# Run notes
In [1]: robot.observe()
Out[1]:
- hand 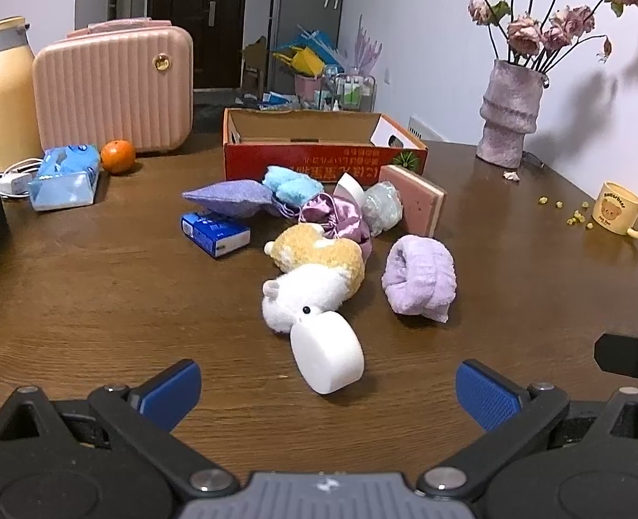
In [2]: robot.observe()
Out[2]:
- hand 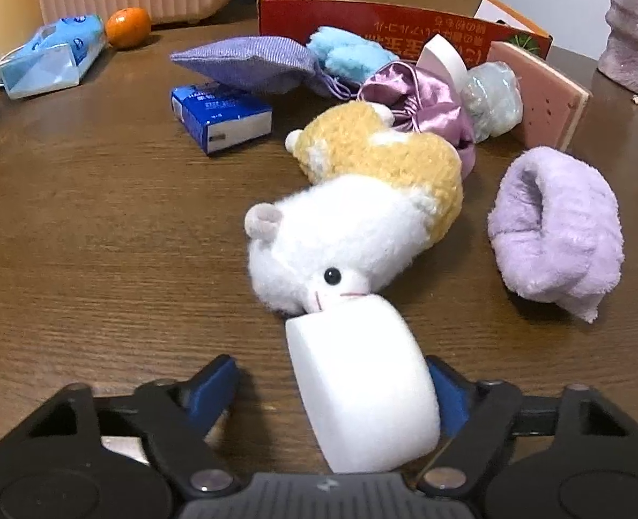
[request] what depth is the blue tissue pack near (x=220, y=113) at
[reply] 25.6cm.
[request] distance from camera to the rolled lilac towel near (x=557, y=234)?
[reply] 16.2cm.
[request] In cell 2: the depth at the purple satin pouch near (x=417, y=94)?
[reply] 25.3cm.
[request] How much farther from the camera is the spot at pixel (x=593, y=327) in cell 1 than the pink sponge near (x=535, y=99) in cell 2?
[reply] 12.9cm.
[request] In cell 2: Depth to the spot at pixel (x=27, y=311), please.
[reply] 17.9cm.
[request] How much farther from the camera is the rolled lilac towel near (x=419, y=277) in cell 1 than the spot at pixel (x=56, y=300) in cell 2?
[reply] 18.5cm.
